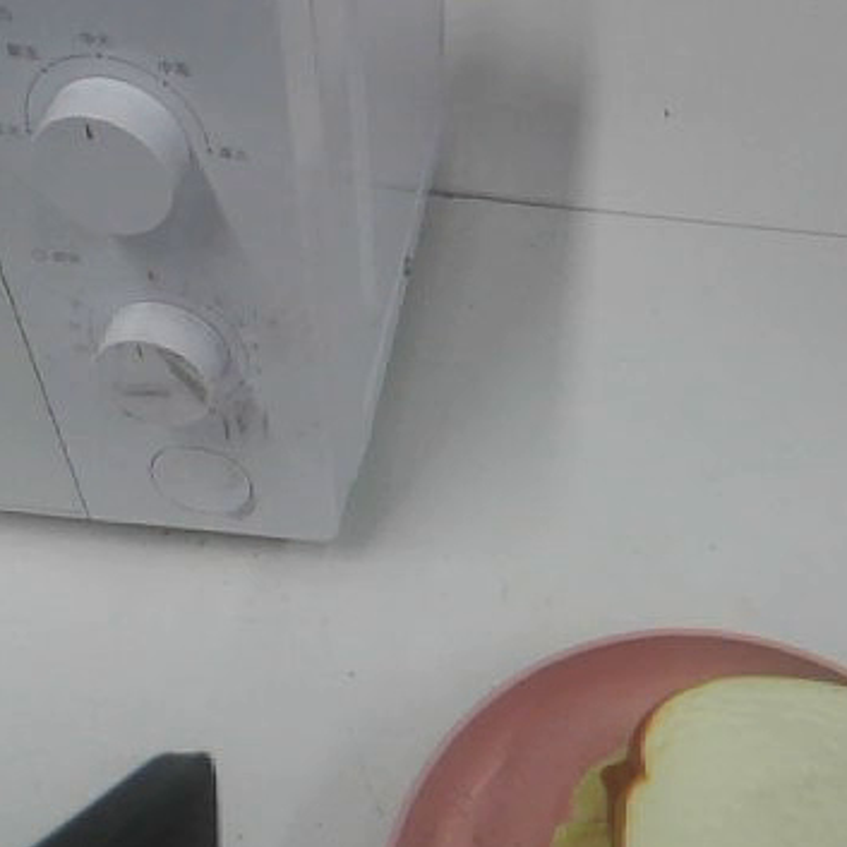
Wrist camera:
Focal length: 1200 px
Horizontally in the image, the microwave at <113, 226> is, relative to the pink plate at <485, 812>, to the left.
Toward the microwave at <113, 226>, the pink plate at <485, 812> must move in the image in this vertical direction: up.
